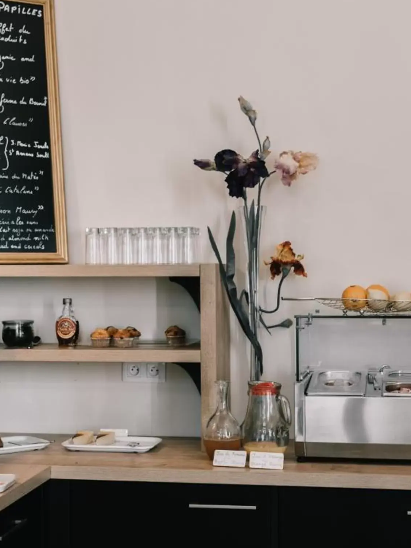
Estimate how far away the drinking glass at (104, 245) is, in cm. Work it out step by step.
Opposite edges: (104, 227), (105, 264)
True size ≈ 12.1 cm
Apparent size = √((105 − 104)² + (264 − 227)²) = 37 px
Focal length ≈ 920 px
Depth = focal length × true size / apparent size = 920 × 12.1 / 37 = 300.9 cm
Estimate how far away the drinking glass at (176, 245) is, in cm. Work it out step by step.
Opposite edges: (177, 227), (177, 263)
True size ≈ 11.8 cm
Apparent size = 263 − 227 = 36 px
Depth = focal length × true size / apparent size = 920 × 11.8 / 36 = 301.6 cm
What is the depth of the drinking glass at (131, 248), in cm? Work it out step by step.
Opposite edges: (130, 227), (131, 264)
True size ≈ 11.9 cm
Apparent size = √((131 − 130)² + (264 − 227)²) = 37 px
Depth = focal length × true size / apparent size = 920 × 11.9 / 37 = 295.9 cm
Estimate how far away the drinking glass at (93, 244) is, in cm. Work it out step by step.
Opposite edges: (93, 227), (93, 264)
True size ≈ 12.1 cm
Apparent size = 264 − 227 = 37 px
Depth = focal length × true size / apparent size = 920 × 12.1 / 37 = 300.9 cm
